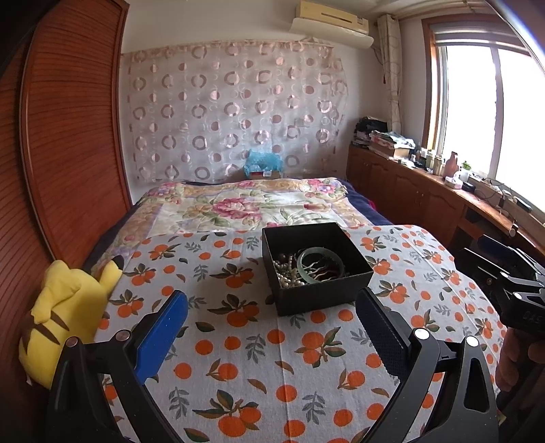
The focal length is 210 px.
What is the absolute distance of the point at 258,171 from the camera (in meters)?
1.922

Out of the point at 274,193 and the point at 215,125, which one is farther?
the point at 215,125

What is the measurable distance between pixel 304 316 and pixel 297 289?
0.055 metres

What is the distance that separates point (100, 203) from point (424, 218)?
2.038m

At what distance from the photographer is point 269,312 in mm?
260

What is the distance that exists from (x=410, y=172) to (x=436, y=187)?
0.286 metres

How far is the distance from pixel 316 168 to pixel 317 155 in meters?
0.154

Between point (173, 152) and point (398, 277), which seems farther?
point (173, 152)

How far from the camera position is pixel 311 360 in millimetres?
203

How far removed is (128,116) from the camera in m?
1.501

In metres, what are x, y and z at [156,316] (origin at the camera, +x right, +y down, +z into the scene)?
(-0.053, 0.038, 0.079)

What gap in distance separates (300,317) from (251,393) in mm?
117

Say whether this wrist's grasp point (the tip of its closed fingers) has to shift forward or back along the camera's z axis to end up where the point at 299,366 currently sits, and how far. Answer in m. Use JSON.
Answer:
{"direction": "forward", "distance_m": 0.066}

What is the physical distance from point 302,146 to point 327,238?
193.3cm

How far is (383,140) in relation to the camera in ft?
5.133

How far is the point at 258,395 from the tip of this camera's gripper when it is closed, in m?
0.138

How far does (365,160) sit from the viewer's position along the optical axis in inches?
74.59

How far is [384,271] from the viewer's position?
1.063 ft

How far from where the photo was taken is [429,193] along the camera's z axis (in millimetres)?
1168

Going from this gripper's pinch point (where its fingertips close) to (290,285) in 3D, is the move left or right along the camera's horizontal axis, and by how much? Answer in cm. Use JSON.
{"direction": "right", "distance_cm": 2.5}

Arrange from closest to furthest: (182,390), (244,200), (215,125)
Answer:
(182,390) → (244,200) → (215,125)

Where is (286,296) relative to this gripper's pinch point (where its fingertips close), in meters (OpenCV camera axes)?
(0.016, 0.038, 0.101)

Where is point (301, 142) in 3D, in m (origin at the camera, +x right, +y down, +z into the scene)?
(0.304, -0.927, 2.025)

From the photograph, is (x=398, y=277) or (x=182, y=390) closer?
(x=182, y=390)

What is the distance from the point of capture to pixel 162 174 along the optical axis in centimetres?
191.8

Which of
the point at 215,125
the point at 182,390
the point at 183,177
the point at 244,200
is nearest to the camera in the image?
the point at 182,390

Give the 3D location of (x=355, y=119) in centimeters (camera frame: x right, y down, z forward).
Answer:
(92.8, -125.1, 195.7)
